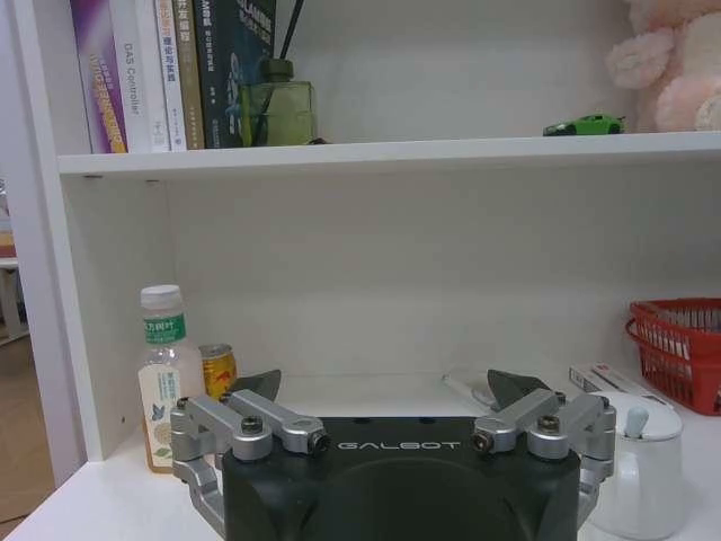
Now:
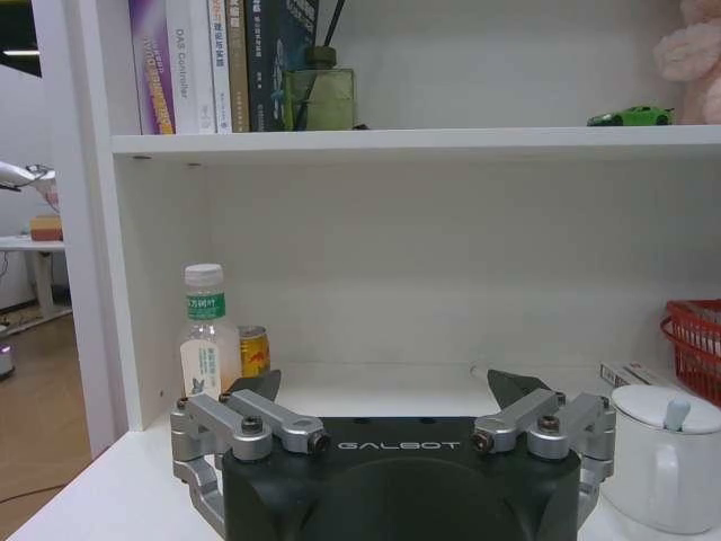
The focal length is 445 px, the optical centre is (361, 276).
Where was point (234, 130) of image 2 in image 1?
[190, 146]
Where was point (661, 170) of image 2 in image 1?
[620, 175]
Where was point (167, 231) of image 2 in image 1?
[124, 251]
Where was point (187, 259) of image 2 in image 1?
[144, 280]
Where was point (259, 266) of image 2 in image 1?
[225, 282]
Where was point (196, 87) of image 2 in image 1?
[147, 103]
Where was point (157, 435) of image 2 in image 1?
[119, 464]
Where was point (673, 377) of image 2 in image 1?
[639, 377]
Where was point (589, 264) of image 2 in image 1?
[555, 268]
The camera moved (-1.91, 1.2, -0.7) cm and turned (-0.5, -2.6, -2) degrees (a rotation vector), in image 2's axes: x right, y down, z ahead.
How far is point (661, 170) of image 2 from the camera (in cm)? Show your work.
In image 1: (620, 175)
Lens distortion: small
Corrected for the turn = (620, 175) rotated by (0.5, 2.6, 2) degrees = (652, 178)
Parallax in x = 652 - 661 = -9 px, too small to triangulate
Depth by eye ≈ 65.8 cm
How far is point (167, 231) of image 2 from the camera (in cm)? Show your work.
In image 1: (124, 251)
Lens distortion: small
Corrected for the turn = (124, 251) rotated by (0.5, 2.6, 2) degrees = (150, 240)
Parallax in x = 150 - 167 = -17 px
Pixels from centre = 150 - 361 = -211 px
Depth = (focal length * move right - pixels from centre * move ahead) / parallax = (445 * (-1.91) - (-211) * (-0.7)) / (-17) = (-849.95 - 147.7) / (-17) = -997.65 / (-17) = 58.7 cm
